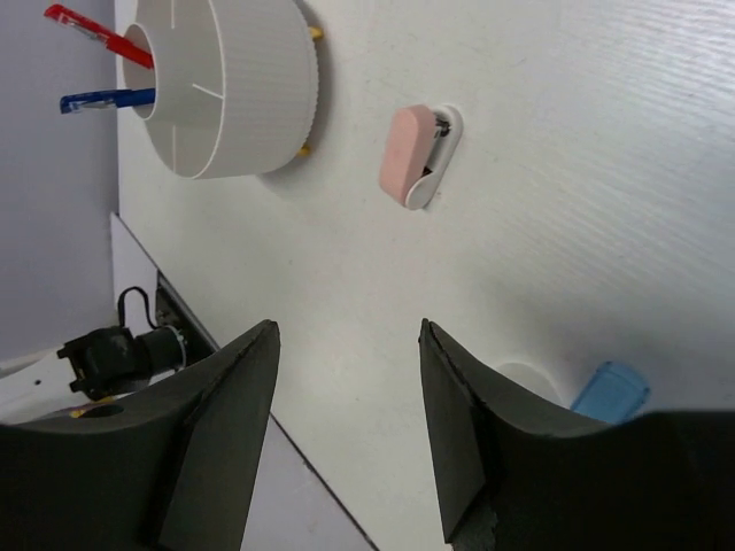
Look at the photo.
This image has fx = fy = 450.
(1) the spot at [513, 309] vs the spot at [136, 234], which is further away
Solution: Probably the spot at [136, 234].
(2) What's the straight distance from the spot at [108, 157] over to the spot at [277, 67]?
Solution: About 57.0 cm apart.
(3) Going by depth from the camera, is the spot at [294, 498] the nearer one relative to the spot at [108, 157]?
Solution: Yep.
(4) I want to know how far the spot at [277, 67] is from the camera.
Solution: I'd say 30.0 cm.
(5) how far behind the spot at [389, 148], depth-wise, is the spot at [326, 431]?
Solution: The spot at [326, 431] is farther by 18.3 cm.
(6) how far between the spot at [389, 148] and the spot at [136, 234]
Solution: 60.5 cm or so.
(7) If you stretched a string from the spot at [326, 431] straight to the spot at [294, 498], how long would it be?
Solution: Estimated: 14.3 cm.
